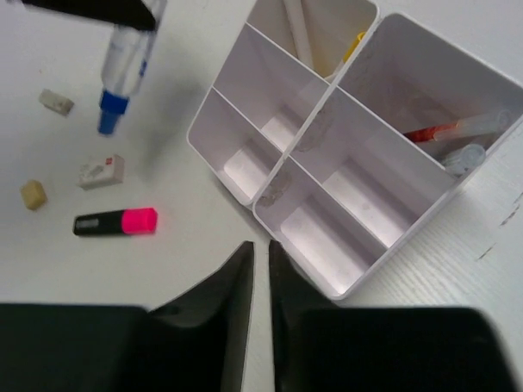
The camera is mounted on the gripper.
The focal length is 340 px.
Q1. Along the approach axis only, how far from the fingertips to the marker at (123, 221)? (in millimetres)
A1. Roughly 135 millimetres.

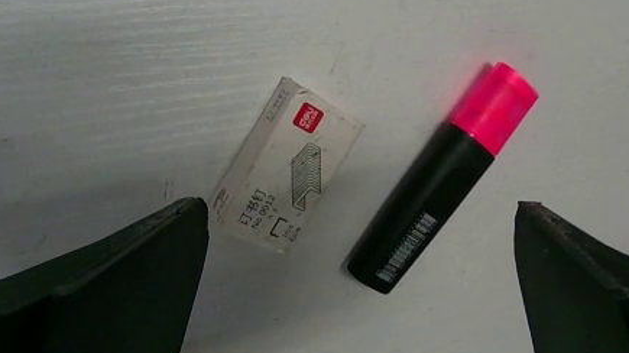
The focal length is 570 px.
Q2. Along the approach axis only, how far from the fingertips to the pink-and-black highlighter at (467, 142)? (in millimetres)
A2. Roughly 64 millimetres.

